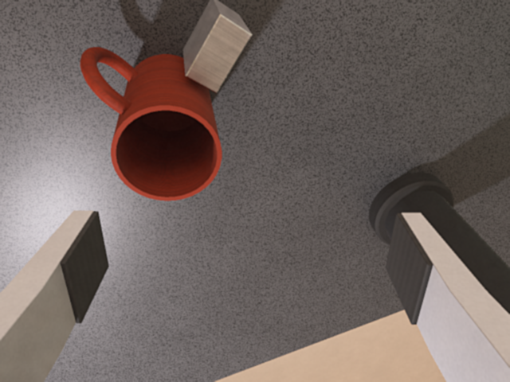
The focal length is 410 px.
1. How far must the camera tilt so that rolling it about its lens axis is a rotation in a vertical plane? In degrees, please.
54
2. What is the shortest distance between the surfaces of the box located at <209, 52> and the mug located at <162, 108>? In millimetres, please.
5
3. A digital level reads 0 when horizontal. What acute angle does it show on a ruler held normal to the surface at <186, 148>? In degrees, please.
0
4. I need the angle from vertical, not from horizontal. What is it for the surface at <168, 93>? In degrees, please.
0
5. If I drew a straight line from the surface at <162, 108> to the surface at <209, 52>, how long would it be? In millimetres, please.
55
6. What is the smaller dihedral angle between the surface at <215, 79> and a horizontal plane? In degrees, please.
0
